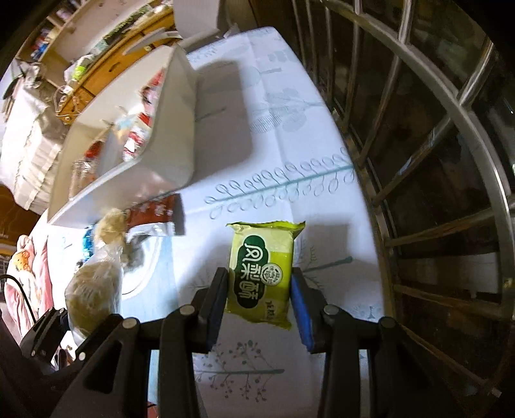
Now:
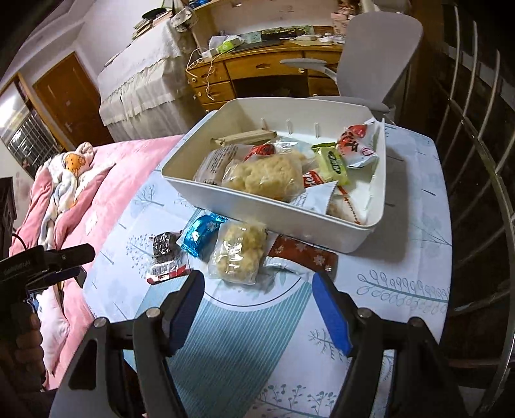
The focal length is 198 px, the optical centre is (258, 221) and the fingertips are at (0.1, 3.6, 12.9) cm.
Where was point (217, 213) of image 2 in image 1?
[95, 222]
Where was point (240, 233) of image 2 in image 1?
[100, 229]
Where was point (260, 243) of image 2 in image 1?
[119, 227]
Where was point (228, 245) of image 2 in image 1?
[98, 245]
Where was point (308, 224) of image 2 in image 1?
[128, 184]
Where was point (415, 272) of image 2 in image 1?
[277, 156]
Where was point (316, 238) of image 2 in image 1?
[147, 192]
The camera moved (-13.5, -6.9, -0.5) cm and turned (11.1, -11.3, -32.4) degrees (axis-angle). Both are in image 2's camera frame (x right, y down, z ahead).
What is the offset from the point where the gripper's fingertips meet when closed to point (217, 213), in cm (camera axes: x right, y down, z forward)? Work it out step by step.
Same point in image 1: (95, 222)
Lens distortion: too large to triangulate
Estimated depth ≈ 31.8 cm
Right of the camera ≈ -6.7 cm
Down from the camera ≈ -1.4 cm
Offset = (right, down, depth) − fingertips = (-6.7, -1.4, 31.8) − (0.1, 3.6, 12.9) = (-6.8, -5.0, 18.9) cm
Would the fingertips close on that exact spot? no
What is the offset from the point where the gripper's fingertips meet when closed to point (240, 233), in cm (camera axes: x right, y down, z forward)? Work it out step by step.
Same point in image 1: (100, 229)
Lens distortion: too large to triangulate
Estimated depth ≈ 25.6 cm
Right of the camera = (x − centre x) × depth ÷ focal length = (240 − 258) × 25.6 ÷ 198 = -2.3 cm
Down from the camera = (y − centre y) × depth ÷ focal length = (233 − 221) × 25.6 ÷ 198 = 1.6 cm
Offset = (right, down, depth) − fingertips = (-2.3, 1.6, 25.6) − (0.1, 3.6, 12.9) = (-2.4, -2.0, 12.7) cm
Would the fingertips close on that exact spot? no
